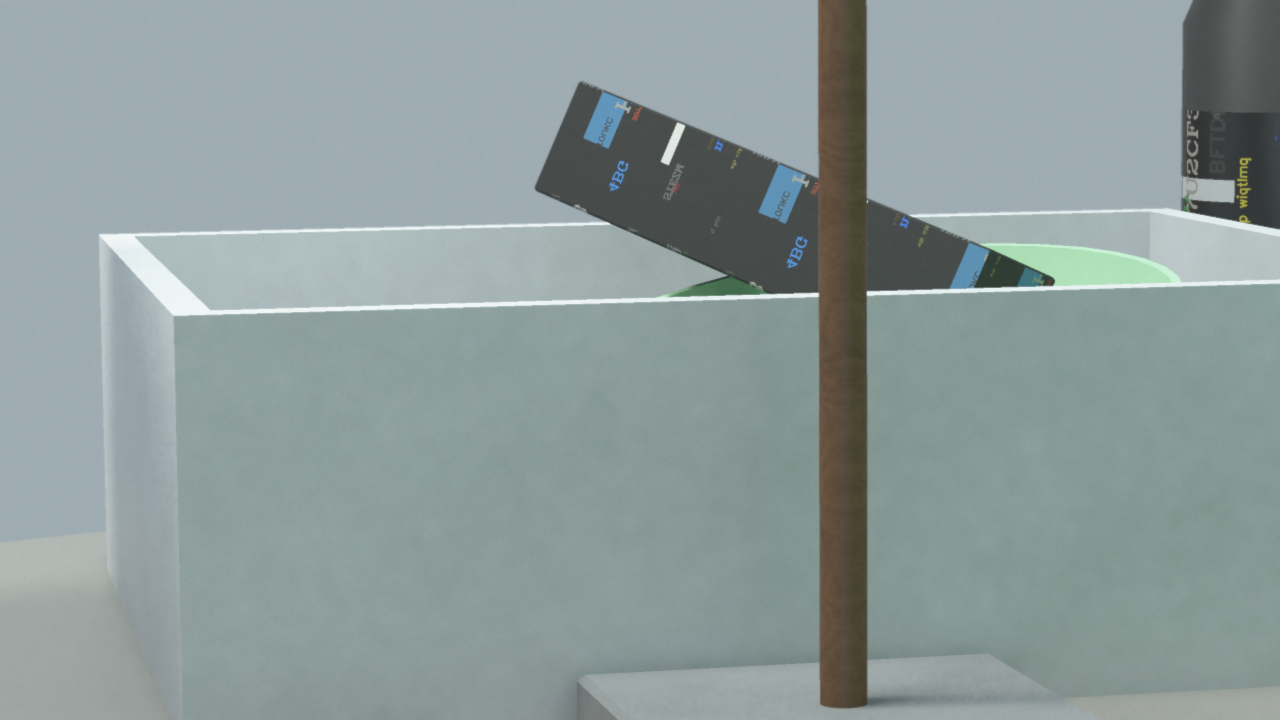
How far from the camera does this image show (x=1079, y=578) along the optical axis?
1.061 m

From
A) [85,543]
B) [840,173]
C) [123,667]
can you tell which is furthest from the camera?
[85,543]

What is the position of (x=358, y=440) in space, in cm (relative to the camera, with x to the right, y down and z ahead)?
(-7.8, 2.2, 101.1)

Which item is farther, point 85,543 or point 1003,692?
point 85,543

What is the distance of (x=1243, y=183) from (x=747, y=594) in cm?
53.0

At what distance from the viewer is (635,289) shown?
132.0cm

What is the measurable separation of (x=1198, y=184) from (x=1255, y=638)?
47.3 cm

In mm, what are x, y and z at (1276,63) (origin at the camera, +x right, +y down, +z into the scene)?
(261, -122, 1493)

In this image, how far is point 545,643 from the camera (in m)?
1.029

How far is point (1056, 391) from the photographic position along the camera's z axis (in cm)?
105.3

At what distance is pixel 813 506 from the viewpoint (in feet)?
3.417

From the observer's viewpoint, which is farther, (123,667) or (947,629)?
(123,667)

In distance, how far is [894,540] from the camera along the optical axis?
1048 mm

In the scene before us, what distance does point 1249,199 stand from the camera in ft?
4.928

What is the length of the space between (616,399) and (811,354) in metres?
0.058

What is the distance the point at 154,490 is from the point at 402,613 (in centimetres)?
10.4

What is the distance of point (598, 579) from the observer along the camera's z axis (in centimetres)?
103.0

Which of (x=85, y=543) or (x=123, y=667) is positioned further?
(x=85, y=543)

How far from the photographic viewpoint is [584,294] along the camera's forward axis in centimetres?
131.6

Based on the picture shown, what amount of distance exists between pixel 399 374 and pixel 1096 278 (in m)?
0.305

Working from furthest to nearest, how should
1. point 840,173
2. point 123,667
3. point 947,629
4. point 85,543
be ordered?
point 85,543
point 123,667
point 947,629
point 840,173

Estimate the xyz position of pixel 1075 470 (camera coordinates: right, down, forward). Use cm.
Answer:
(12.7, 3.2, 105.7)

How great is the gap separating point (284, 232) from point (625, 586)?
12.07 inches
